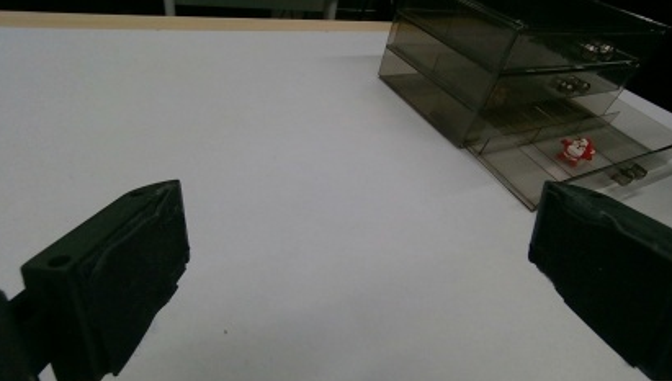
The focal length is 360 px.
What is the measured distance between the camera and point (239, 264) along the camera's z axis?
0.19 m

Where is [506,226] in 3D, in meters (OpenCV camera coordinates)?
(0.121, 0.026, 0.252)

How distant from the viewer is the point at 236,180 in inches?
9.12

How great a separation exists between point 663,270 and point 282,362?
0.455 ft

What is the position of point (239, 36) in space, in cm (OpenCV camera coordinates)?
(-10.9, -17.4, 40.1)

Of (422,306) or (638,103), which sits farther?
(638,103)

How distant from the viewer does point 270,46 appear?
0.40 meters

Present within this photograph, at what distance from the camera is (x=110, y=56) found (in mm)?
315

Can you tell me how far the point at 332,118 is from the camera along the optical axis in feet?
1.02

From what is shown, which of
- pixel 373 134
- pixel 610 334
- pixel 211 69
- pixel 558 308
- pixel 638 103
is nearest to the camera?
pixel 610 334

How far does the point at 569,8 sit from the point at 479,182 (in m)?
0.27

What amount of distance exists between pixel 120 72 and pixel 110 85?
24 mm

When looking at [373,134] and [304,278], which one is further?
[373,134]

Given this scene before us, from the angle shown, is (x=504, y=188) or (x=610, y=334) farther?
(x=504, y=188)

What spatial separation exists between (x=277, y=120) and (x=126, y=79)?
130mm

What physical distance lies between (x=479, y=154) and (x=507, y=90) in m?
0.06

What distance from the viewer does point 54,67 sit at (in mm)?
285

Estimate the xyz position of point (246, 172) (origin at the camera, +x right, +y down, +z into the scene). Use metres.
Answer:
(-0.061, -0.012, 0.240)

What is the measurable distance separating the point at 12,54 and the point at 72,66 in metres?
0.04

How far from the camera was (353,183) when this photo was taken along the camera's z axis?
252 mm

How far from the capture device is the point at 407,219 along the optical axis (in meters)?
0.24

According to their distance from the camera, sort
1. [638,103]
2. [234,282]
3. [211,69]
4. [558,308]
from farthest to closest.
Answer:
1. [638,103]
2. [211,69]
3. [558,308]
4. [234,282]

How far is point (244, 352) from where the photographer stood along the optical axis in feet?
0.51
